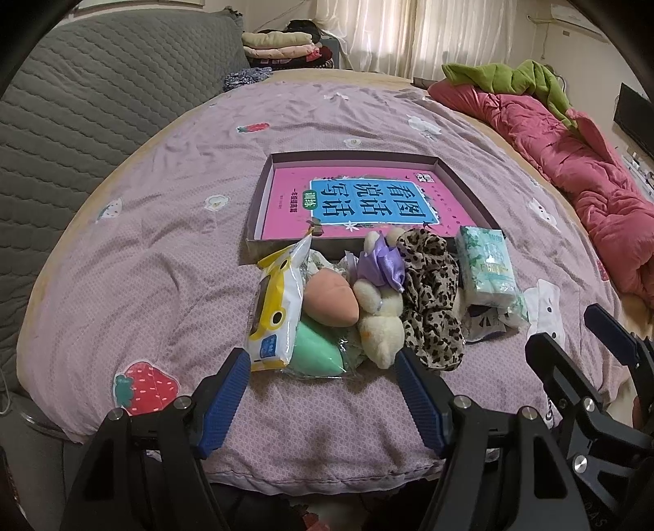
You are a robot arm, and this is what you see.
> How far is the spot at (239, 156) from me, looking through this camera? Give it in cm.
The depth is 40.8 centimeters.
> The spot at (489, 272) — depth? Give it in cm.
About 18.7 centimeters from the camera.
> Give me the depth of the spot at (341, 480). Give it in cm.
16.1 centimeters, roughly.
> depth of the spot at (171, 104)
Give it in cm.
59.3 centimeters, roughly.
